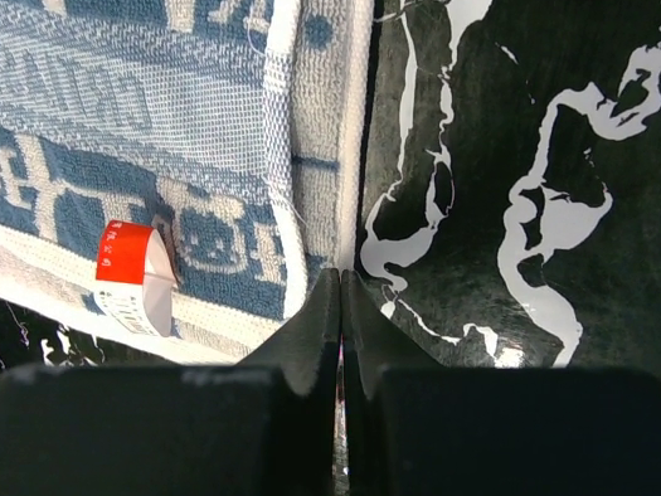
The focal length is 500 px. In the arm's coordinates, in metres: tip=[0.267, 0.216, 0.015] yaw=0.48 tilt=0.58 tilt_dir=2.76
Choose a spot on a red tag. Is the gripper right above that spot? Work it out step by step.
Red tag: at (124, 241)
Going straight down, the gripper lands at: (344, 277)
Error right in the image ~ -0.066 m
Error up in the image ~ 0.010 m
Image right, in the arm's axes = (cos(yaw), sin(yaw)) = (cos(0.48), sin(0.48)) = (0.887, 0.462)
Image up, in the arm's axes = (-sin(yaw), cos(yaw)) = (-0.462, 0.887)
Move = error right * image right + error up * image up = -0.066 * (0.887, 0.462) + 0.010 * (-0.462, 0.887) = (-0.063, -0.022) m
Target = tip + move = (0.267, 0.216) + (-0.063, -0.022) = (0.204, 0.194) m
Distance to move = sqrt((-0.063)**2 + (-0.022)**2) = 0.067 m
Lined up (within 0.02 m)? 0.067 >= 0.02, so no
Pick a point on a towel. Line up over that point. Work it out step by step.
Towel: at (137, 61)
Going straight down, the gripper lands at: (344, 277)
Error right in the image ~ -0.060 m
Error up in the image ~ 0.063 m
Image right, in the arm's axes = (cos(yaw), sin(yaw)) = (cos(0.48), sin(0.48)) = (0.887, 0.462)
Image up, in the arm's axes = (-sin(yaw), cos(yaw)) = (-0.462, 0.887)
Move = error right * image right + error up * image up = -0.060 * (0.887, 0.462) + 0.063 * (-0.462, 0.887) = (-0.082, 0.028) m
Target = tip + move = (0.267, 0.216) + (-0.082, 0.028) = (0.185, 0.244) m
Distance to move = sqrt((-0.082)**2 + 0.028**2) = 0.087 m
Lined up before moving (within 0.02 m)? 0.087 >= 0.02, so no
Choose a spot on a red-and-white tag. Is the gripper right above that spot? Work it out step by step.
Red-and-white tag: at (135, 282)
Going straight down, the gripper lands at: (344, 277)
Error right in the image ~ -0.060 m
Error up in the image ~ 0.000 m
Image right, in the arm's axes = (cos(yaw), sin(yaw)) = (cos(0.48), sin(0.48)) = (0.887, 0.462)
Image up, in the arm's axes = (-sin(yaw), cos(yaw)) = (-0.462, 0.887)
Move = error right * image right + error up * image up = -0.060 * (0.887, 0.462) + 0.000 * (-0.462, 0.887) = (-0.053, -0.028) m
Target = tip + move = (0.267, 0.216) + (-0.053, -0.028) = (0.214, 0.188) m
Distance to move = sqrt((-0.053)**2 + (-0.028)**2) = 0.060 m
Lined up (within 0.02 m)? 0.060 >= 0.02, so no
